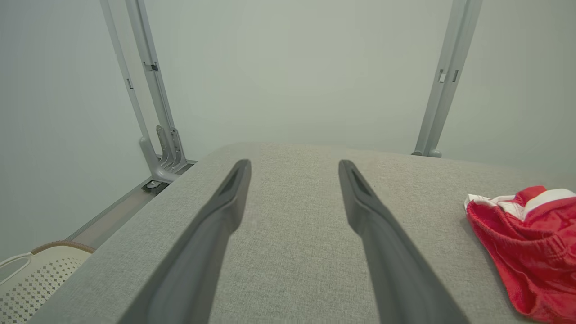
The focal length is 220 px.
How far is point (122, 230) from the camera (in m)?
0.31
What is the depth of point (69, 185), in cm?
59.9
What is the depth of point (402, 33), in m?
0.60
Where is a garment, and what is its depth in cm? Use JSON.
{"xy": [523, 223], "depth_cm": 23.5}
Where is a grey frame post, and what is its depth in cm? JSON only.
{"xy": [465, 12], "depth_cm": 55.0}
